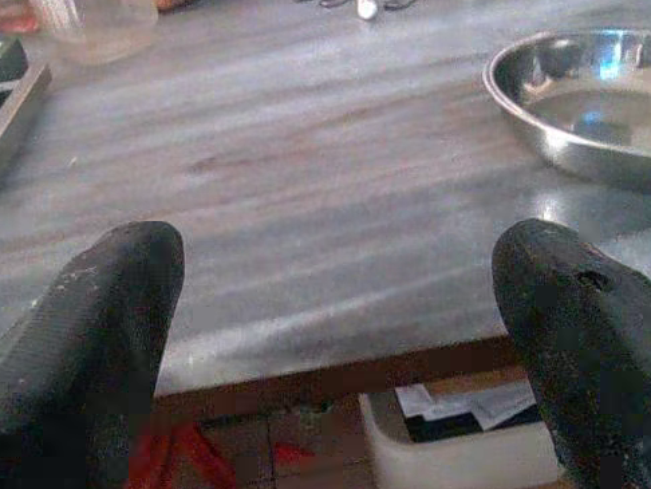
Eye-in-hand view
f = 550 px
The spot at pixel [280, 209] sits 219 mm from the camera.
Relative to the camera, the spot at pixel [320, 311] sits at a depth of 174 mm.
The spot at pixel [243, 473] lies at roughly 872 mm from the camera.
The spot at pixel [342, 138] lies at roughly 261 mm from the camera.
